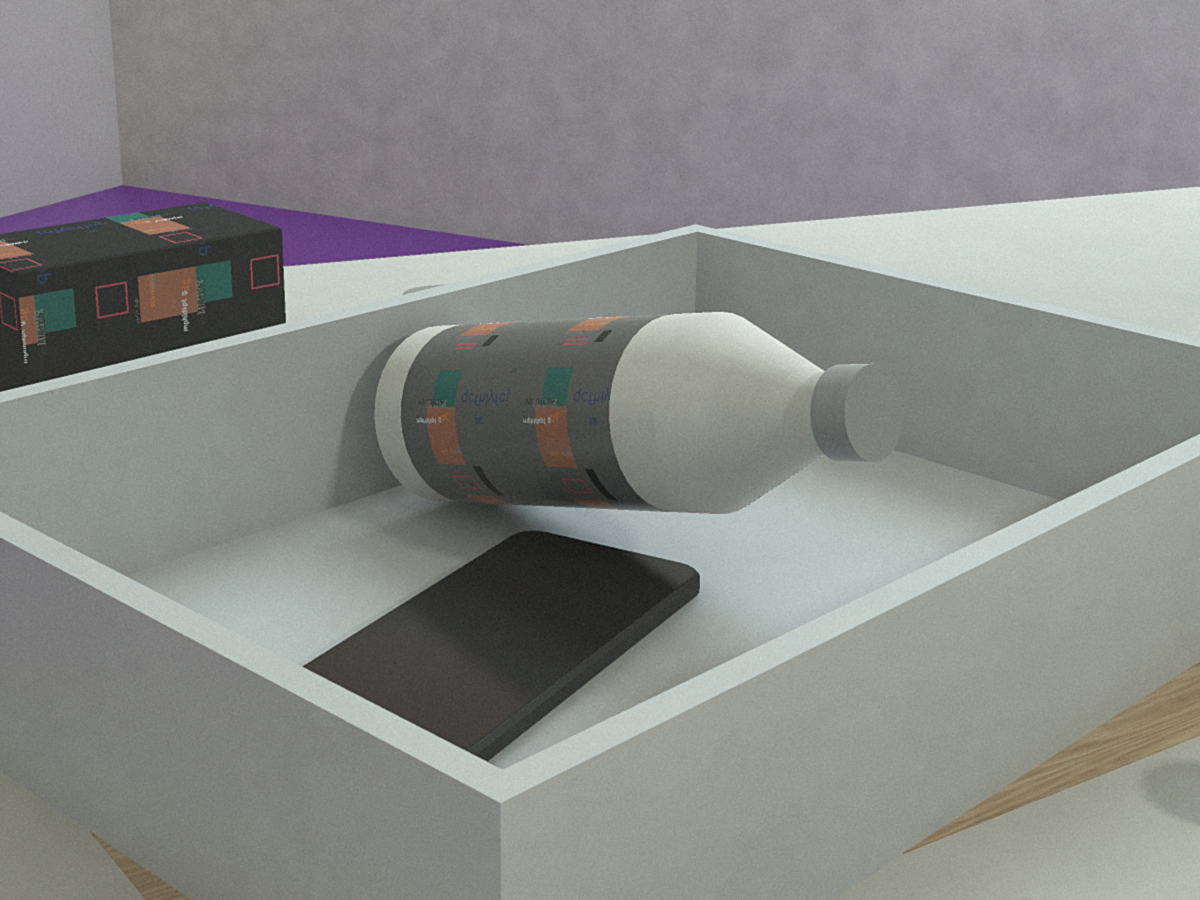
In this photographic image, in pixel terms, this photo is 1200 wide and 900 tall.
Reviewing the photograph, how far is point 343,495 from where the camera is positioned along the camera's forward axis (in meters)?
0.73

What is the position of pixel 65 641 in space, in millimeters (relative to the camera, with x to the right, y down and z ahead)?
(-137, 49, 498)

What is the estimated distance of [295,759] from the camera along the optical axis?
0.43 m

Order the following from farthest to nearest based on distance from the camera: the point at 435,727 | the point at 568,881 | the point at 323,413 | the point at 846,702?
the point at 323,413 > the point at 435,727 > the point at 846,702 > the point at 568,881

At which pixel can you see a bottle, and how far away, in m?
(622, 413), 0.619 m

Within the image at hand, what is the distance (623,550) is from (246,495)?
138 mm

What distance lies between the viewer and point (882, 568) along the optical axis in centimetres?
67.8

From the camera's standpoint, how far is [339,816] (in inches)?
16.81

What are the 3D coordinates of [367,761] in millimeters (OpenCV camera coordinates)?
(-50, 67, 414)

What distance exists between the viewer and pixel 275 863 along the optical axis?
0.45 m

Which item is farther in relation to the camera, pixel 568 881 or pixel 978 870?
pixel 978 870

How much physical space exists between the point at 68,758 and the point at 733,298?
0.41m

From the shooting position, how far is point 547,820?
0.40 metres

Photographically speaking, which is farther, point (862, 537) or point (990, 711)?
point (862, 537)

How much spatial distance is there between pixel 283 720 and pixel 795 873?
132mm

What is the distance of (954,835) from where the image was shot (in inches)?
20.38

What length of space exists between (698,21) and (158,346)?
122.76 inches

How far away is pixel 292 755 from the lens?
1.426 feet
